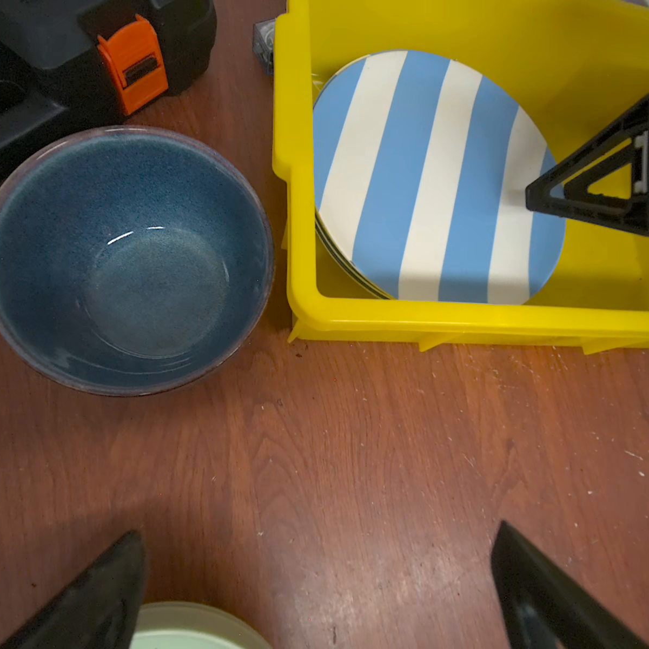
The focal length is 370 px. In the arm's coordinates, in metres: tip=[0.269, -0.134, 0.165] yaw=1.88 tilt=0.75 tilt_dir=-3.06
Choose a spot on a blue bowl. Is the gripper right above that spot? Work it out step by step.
Blue bowl: at (125, 264)
Going straight down, the gripper lands at: (270, 485)
Gap right in the image ≈ -0.101 m
Gap up in the image ≈ 0.134 m
Image right, in the arm's axes = (cos(yaw), sin(yaw)) = (cos(1.88), sin(1.88)) = (-0.304, 0.953)
Image up, in the arm's axes = (-sin(yaw), cos(yaw)) = (-0.953, -0.304)
Move = gap right × image right + gap up × image up = -0.101 × (-0.304, 0.953) + 0.134 × (-0.953, -0.304) = (-0.097, -0.137) m
Target = tip + move = (0.269, -0.134) + (-0.097, -0.137) = (0.172, -0.271) m
Length of the move = √((-0.097)² + (-0.137)²) = 0.168 m
Lined up (within 0.02 m)? 0.168 ≥ 0.02, so no
